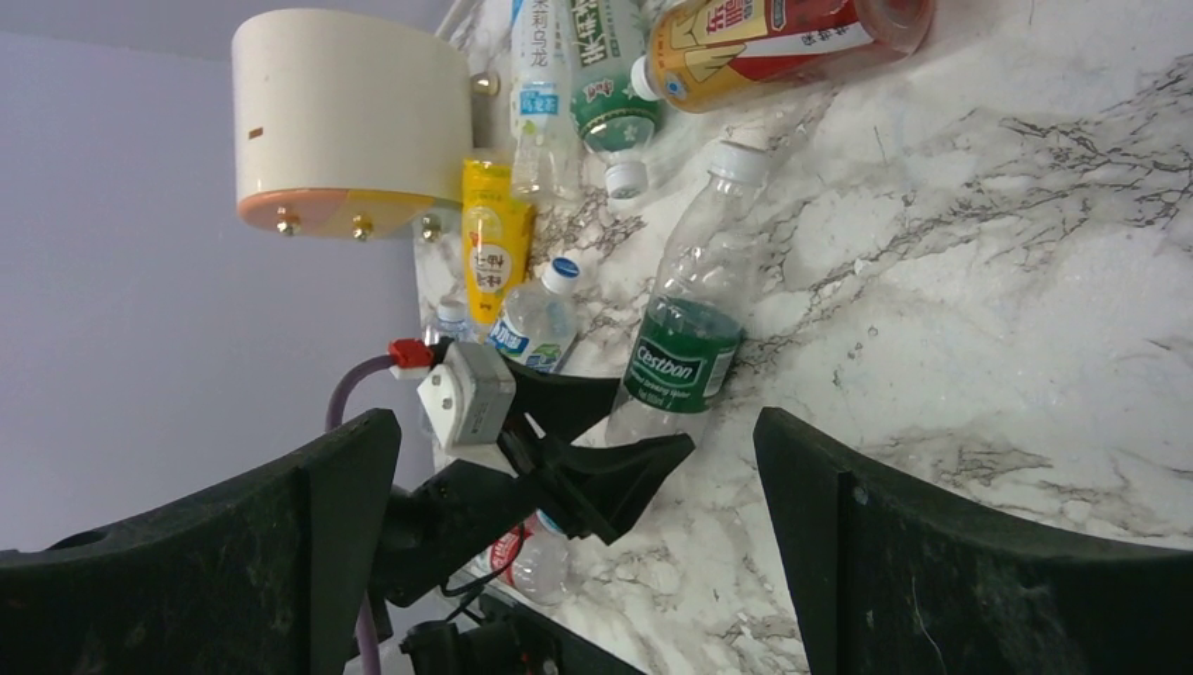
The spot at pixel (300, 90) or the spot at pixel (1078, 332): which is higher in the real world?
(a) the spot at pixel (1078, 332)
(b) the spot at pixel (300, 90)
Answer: (b) the spot at pixel (300, 90)
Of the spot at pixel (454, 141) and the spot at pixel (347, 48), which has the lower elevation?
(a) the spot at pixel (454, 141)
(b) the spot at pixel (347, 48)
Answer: (a) the spot at pixel (454, 141)
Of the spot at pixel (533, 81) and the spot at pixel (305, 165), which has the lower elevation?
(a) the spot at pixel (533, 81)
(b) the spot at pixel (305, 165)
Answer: (a) the spot at pixel (533, 81)
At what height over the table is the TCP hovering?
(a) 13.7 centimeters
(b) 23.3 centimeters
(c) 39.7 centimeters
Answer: (b) 23.3 centimeters
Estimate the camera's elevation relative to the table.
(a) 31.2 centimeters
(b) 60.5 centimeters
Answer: (a) 31.2 centimeters
